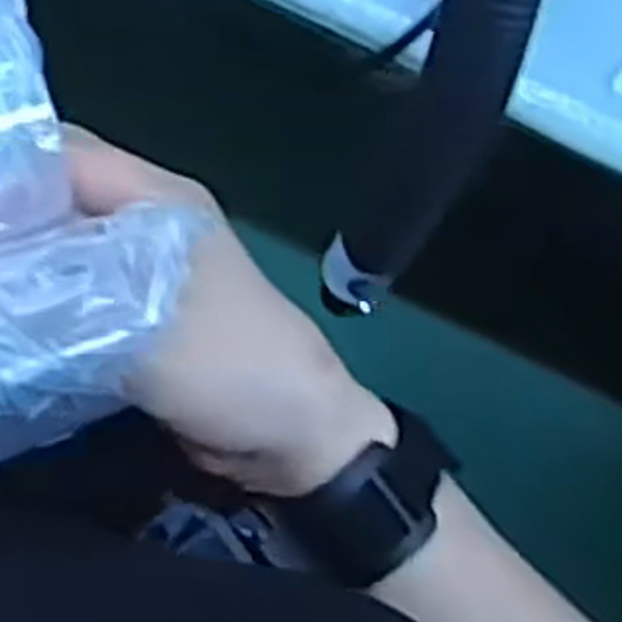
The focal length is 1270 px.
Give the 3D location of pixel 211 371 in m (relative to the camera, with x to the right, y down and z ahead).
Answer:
(-0.029, 0.017, 0.376)

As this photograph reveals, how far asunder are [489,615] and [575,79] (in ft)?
0.925

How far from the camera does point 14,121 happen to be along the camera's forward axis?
0.315 m

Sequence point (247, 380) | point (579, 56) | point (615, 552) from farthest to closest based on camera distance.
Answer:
point (615, 552) → point (579, 56) → point (247, 380)

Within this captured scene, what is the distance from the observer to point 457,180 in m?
0.406

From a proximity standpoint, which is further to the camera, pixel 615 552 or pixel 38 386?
pixel 615 552

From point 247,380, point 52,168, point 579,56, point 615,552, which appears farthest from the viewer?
point 615,552

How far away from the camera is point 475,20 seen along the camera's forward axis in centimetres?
36.2

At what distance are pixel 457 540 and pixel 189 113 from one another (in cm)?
97.2

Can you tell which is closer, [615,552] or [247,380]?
[247,380]

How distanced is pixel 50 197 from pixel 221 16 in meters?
0.964

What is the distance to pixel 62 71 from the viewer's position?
1.374 m

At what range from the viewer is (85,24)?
1.339m

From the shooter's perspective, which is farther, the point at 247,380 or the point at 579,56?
the point at 579,56

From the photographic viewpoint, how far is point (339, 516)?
387 millimetres

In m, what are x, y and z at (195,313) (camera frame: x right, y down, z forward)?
(-0.034, 0.001, 0.375)

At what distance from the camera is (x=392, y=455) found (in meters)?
0.385

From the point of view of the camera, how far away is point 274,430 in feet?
1.228

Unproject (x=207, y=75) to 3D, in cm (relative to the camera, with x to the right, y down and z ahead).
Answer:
(-10.7, -24.2, 129.5)

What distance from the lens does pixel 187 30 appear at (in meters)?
1.280

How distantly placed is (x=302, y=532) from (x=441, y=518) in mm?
46

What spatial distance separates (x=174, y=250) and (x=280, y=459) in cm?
7.8

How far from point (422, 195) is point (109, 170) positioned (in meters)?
0.105
